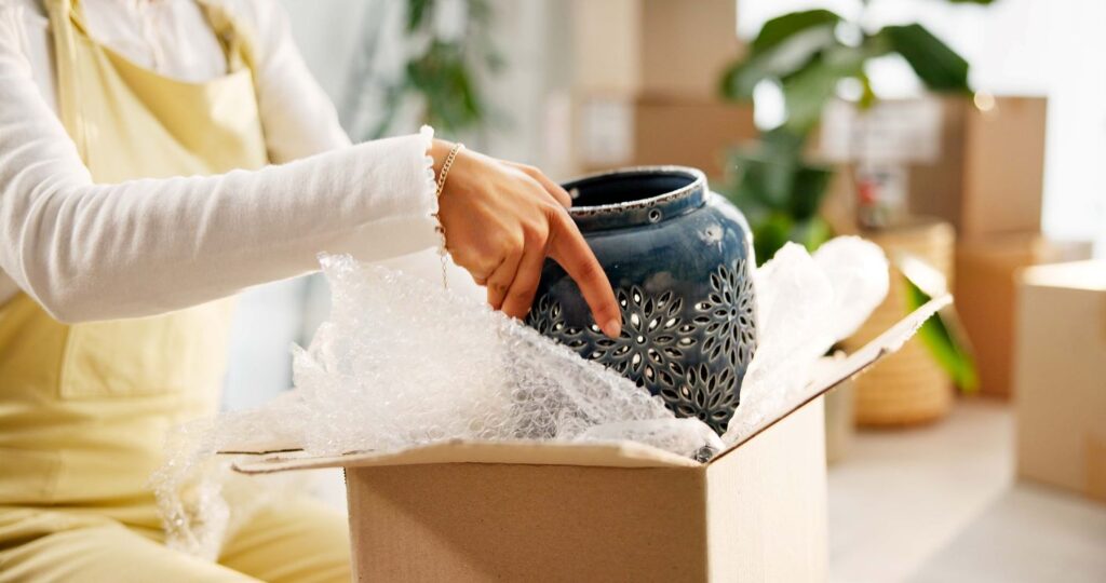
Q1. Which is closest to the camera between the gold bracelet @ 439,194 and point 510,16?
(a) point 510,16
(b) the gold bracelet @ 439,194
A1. (b)

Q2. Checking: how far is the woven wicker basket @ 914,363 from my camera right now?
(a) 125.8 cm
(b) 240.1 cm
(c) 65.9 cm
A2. (b)

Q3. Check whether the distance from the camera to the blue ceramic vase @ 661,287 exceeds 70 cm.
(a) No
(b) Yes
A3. (b)

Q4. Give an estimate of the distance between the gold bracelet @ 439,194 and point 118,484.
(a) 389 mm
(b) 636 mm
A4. (a)

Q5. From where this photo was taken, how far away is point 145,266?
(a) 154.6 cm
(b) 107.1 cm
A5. (b)

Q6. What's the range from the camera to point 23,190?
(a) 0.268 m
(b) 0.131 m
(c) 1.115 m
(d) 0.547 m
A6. (c)

